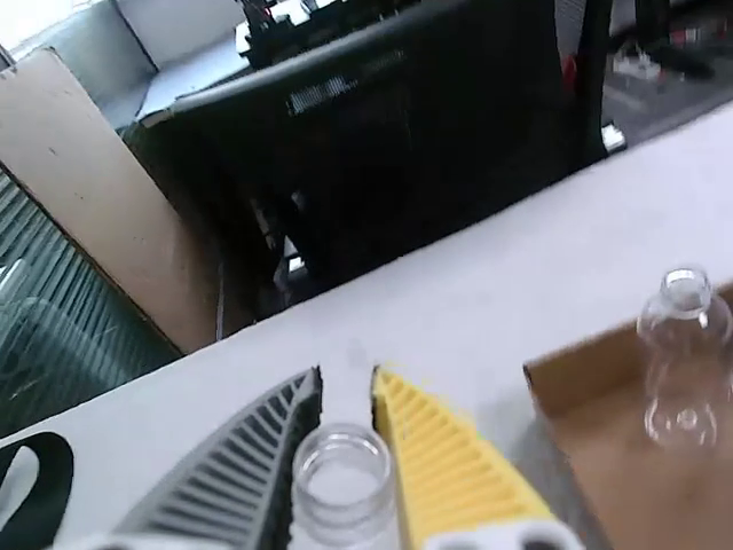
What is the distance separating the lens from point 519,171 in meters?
0.689

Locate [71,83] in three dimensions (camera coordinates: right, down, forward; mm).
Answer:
(-688, -447, 1200)

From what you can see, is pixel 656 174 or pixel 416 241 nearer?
pixel 656 174

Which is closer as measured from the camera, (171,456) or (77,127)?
(171,456)

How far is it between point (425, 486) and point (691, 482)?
0.254 metres

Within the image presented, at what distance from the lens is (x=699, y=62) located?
1.761 m

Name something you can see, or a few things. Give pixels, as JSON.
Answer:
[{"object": "clear bottle", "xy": [340, 474]}]

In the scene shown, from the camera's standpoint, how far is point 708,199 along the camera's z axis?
41.8 cm

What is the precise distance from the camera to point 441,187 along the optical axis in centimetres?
65.6

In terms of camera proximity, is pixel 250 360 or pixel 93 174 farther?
pixel 93 174

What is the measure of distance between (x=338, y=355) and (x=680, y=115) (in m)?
1.654

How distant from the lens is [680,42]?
1.890m

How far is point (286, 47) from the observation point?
0.819m

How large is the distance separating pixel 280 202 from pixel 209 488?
57.6 cm

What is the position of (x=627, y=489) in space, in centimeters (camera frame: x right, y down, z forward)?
(14.2, 11.7, 28.4)

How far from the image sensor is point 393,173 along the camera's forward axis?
618 mm

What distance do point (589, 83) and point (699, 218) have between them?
0.933ft

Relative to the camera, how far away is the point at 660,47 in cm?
182.2
